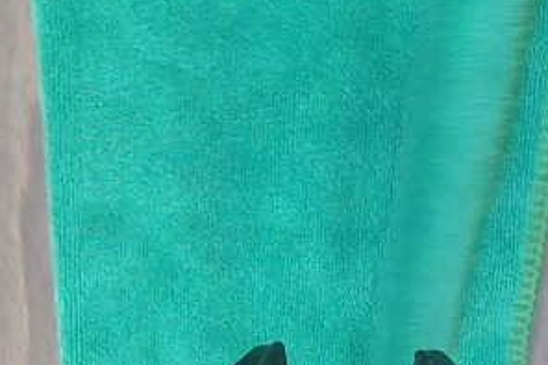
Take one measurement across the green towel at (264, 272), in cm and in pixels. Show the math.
Physical size: about 14.6 cm
Endpoints: (56, 272), (537, 272)
Size in pixels = 537 - 56 = 481 px
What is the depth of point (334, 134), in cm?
19.9
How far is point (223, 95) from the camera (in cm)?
19.9
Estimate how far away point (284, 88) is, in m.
0.20
